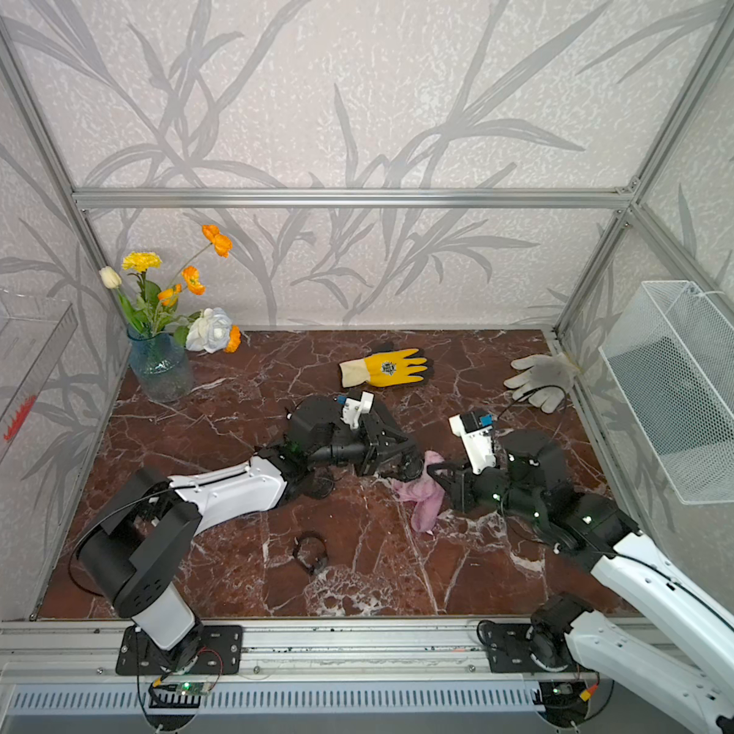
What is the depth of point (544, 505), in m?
0.564
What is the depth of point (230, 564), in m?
0.844
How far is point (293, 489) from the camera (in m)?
0.656
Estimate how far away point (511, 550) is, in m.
0.861
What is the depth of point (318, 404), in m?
0.676
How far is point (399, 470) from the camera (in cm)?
75.3
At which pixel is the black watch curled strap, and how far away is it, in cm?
(311, 547), 86.3 cm
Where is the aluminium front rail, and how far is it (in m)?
(423, 649), 0.763 m
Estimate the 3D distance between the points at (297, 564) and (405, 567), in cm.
20.1
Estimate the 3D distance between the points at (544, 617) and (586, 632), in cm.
5.8
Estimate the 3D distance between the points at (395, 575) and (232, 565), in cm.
30.5
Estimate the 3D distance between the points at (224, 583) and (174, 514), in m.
0.438
